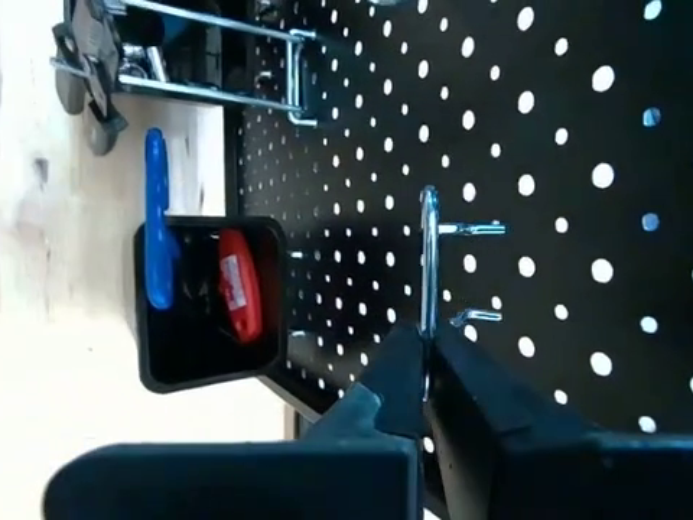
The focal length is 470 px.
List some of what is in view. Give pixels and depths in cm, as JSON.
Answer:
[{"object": "blue-handled hex key", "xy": [158, 217], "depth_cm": 24.2}, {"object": "black holder box", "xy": [207, 302], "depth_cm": 33.5}]

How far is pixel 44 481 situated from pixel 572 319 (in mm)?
411

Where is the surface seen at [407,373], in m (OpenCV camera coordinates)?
(0.010, 0.019, 0.076)

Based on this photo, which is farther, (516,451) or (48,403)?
(48,403)

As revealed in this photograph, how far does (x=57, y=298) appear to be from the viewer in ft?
1.22

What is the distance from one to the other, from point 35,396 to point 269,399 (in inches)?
7.45

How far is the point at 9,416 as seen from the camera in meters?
0.36

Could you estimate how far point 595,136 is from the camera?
12.1 cm

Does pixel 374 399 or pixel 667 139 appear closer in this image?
pixel 374 399

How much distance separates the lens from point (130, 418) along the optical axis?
401 mm

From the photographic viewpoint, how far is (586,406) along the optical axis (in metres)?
0.13

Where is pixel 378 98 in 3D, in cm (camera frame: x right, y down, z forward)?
(1.5, -7.4, 21.4)

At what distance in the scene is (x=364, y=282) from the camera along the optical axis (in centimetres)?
23.1

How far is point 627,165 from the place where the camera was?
0.11 metres

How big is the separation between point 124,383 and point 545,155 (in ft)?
1.25

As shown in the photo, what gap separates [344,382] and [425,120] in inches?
5.71

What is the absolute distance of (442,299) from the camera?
0.591 feet

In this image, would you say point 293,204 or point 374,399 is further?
point 293,204
